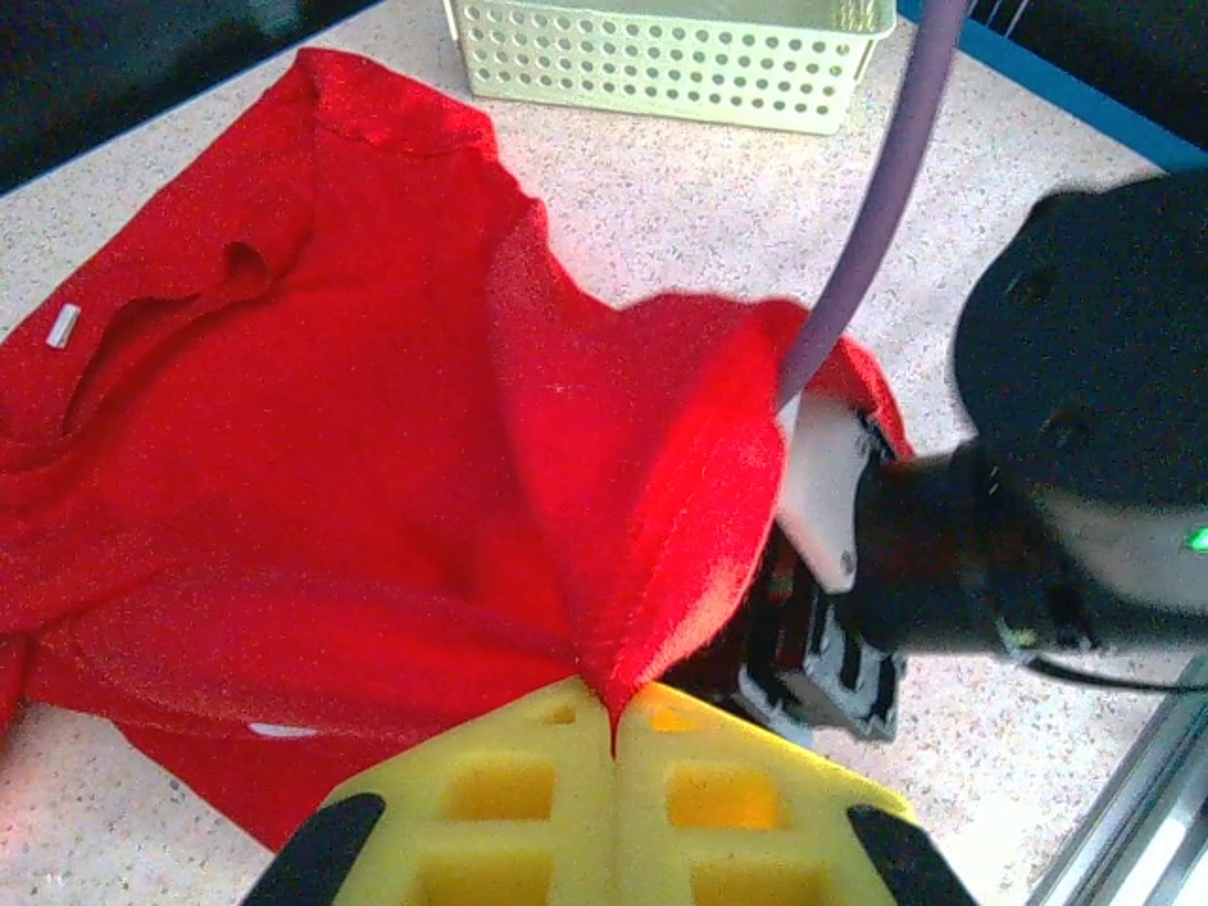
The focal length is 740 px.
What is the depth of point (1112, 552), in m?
0.122
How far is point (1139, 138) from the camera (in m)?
0.536
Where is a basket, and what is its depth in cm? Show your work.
Pixel: (769, 65)
Opposite edges: (467, 67), (865, 67)
Size in pixels = 865 - 467 = 398 px
True size ≈ 26.7 cm
Depth = focal length * true size / size in pixels = 740 * 26.7 / 398 = 49.6 cm
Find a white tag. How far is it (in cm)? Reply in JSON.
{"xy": [68, 312], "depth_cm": 39.9}
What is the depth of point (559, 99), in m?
0.525
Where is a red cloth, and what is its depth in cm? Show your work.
Pixel: (350, 480)
Opposite edges: (203, 796), (517, 186)
Size in pixels = sqrt((517 - 203)^2 + (796 - 186)^2) = 686 px
True size ≈ 36.3 cm
Depth = focal length * true size / size in pixels = 740 * 36.3 / 686 = 39.2 cm
